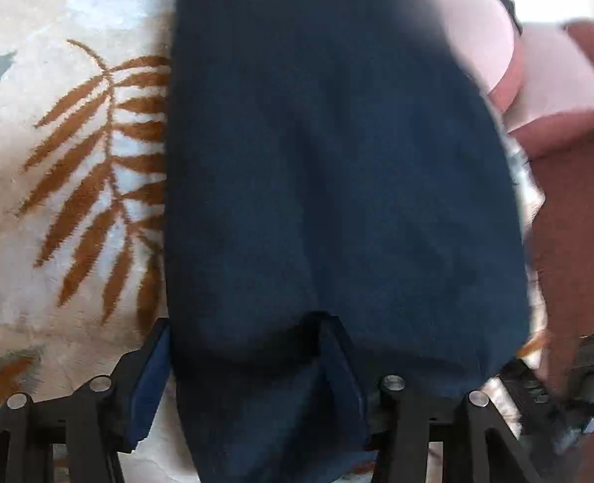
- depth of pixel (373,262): 16 centimeters
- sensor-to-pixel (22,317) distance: 9 centimeters
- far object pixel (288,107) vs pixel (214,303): Pixel (288,107)
